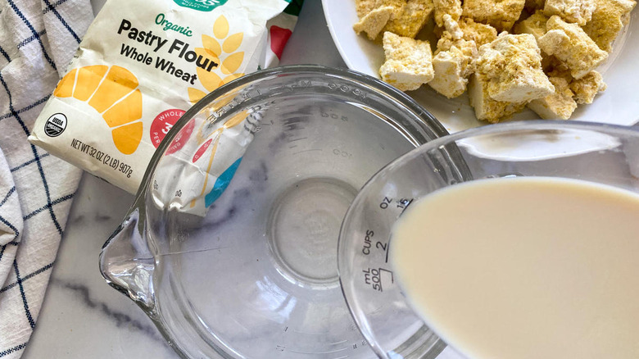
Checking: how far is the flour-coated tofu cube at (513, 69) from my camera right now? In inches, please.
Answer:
Approximately 11 in.
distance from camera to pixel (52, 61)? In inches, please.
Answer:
I'd estimate 13 in.
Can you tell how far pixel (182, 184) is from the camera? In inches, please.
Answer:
Approximately 11 in.
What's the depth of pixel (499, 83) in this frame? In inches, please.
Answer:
The camera is 11 in from pixel (499, 83).
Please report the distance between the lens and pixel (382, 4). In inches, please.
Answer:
Maybe 12 in.
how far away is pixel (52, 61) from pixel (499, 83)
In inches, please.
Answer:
Roughly 8 in.
